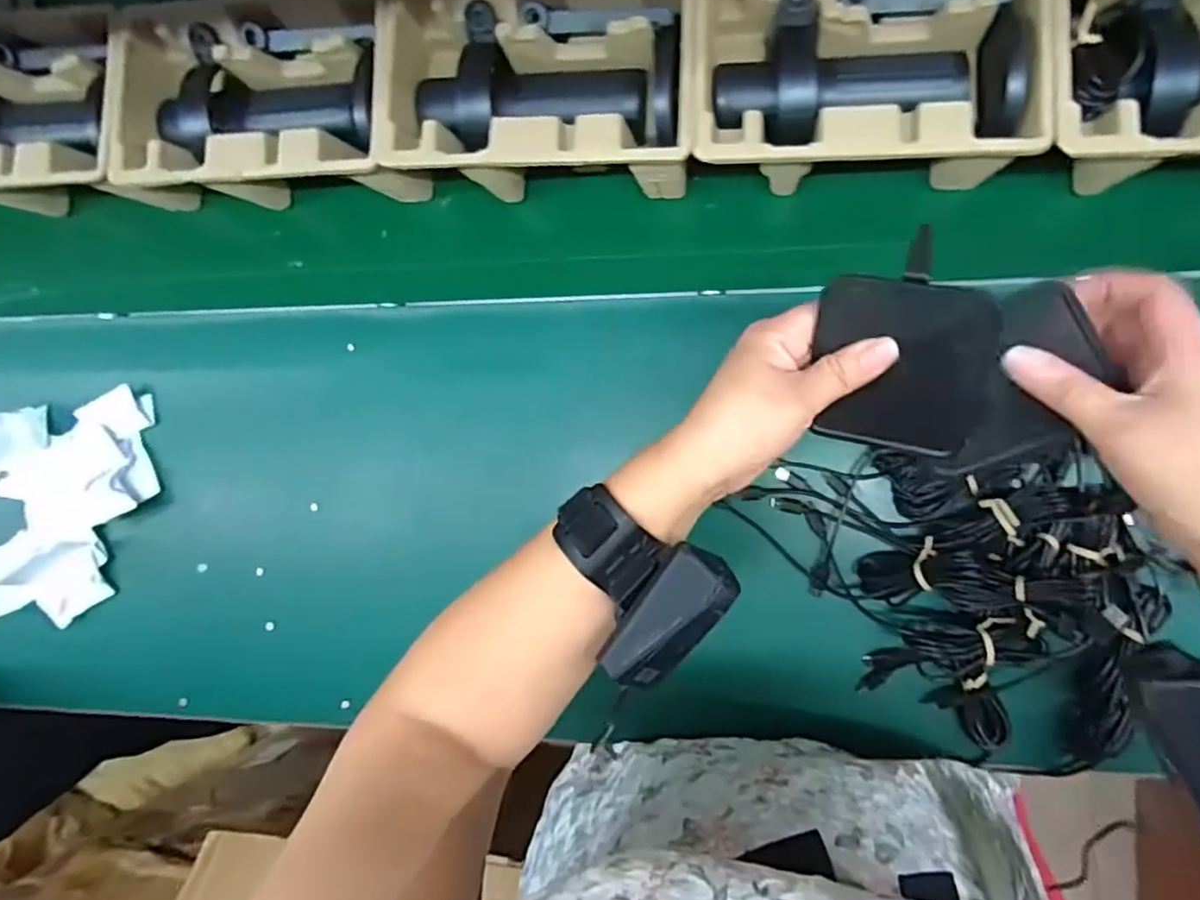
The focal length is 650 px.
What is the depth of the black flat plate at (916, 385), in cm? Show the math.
Edges: (811, 356), (999, 356)
Real size ≈ 9.3 cm
Size in the image = 999 − 811 = 188 px
Depth = focal length × real size ÷ size in the image = 650 × 9.3 ÷ 188 = 32.2 cm
